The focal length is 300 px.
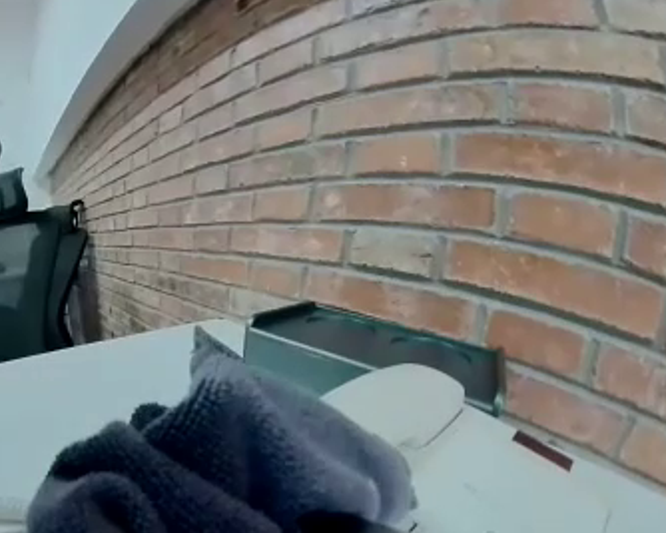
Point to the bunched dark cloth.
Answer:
(218, 502)

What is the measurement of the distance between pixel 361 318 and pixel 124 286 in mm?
894

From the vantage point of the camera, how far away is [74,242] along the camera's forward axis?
1.034m

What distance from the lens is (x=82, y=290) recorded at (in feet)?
4.138

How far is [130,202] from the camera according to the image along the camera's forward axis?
81.8 cm

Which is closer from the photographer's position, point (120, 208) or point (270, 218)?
point (270, 218)

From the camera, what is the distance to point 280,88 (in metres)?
0.486

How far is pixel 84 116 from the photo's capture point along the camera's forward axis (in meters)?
0.975

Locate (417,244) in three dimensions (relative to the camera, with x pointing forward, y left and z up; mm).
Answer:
(383, -100, 27)

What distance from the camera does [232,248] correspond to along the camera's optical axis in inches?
22.08

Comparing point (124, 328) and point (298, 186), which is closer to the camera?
point (298, 186)

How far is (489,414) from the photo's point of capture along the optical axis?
0.662 ft

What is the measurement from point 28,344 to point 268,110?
86.1 cm

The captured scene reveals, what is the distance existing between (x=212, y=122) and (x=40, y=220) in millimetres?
577

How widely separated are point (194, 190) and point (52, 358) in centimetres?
45.5

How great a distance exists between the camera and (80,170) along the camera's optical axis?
3.808 ft

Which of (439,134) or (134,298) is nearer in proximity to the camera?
(439,134)

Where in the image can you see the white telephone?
[497,462]

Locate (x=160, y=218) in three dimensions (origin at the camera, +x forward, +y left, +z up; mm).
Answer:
(714, 432, 146)
